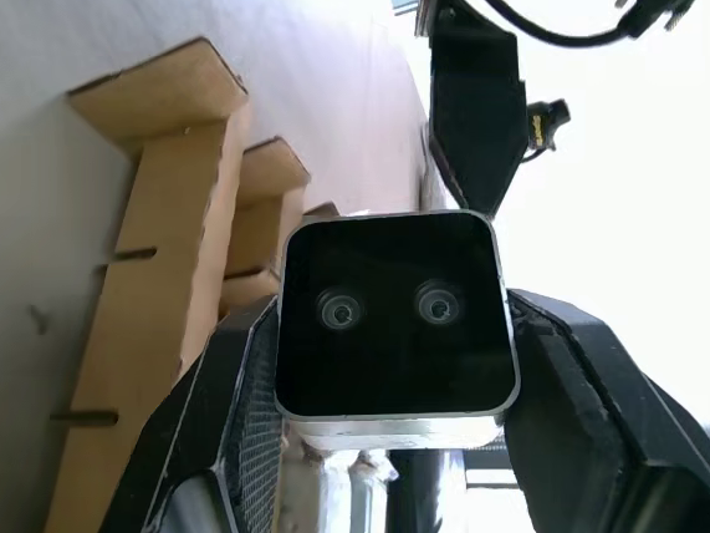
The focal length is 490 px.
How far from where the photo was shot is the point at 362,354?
0.086 m

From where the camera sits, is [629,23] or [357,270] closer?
[357,270]

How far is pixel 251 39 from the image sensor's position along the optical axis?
0.849 feet

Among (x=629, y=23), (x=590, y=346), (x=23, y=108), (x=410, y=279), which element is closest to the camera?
(x=590, y=346)

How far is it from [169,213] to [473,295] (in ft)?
0.318

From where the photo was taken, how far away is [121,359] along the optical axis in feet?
0.405

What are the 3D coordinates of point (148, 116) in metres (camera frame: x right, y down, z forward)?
(-0.064, -0.046, 0.149)

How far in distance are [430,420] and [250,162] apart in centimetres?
12.0

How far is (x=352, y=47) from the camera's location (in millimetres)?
438

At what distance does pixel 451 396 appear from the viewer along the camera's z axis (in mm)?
80

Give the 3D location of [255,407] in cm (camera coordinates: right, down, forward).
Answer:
(-1.5, 2.1, 7.1)

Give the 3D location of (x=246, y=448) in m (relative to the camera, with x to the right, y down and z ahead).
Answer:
(-0.015, 0.025, 0.065)

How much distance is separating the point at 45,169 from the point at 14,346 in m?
0.049

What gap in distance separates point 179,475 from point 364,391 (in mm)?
35

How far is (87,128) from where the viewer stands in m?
0.147

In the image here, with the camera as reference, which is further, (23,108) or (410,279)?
(23,108)

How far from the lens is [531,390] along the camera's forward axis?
2.99 inches

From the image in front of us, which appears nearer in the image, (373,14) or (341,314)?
(341,314)

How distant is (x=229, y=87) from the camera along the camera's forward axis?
145mm

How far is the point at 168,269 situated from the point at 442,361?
0.277ft

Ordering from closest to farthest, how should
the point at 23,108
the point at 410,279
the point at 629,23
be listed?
the point at 410,279 → the point at 23,108 → the point at 629,23

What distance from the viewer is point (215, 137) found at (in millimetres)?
154
